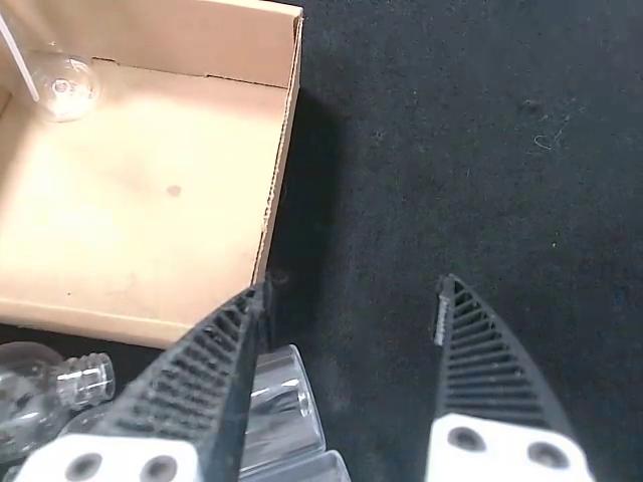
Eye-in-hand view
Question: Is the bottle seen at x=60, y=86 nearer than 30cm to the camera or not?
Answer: Yes.

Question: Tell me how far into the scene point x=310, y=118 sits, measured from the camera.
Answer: 24.7cm, roughly.

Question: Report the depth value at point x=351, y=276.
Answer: It's roughly 21.7cm from the lens.

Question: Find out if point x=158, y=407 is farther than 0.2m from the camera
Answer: No.

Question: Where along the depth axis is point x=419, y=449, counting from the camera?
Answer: I'd say 19.2cm.

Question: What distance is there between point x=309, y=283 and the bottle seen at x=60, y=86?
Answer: It comes to 16.9cm.

